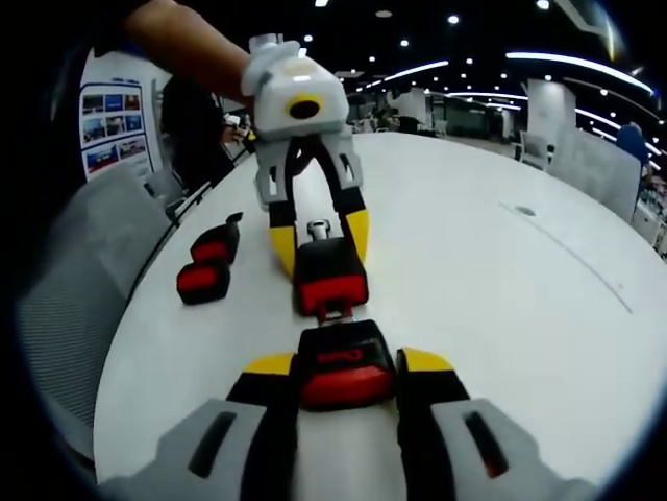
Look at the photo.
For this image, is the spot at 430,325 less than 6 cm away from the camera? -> no
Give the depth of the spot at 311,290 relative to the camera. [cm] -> 14.2 cm
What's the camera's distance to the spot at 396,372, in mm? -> 98 mm
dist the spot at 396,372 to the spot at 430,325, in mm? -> 55 mm
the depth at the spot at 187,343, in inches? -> 5.3 in
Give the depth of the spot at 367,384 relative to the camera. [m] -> 0.091 m
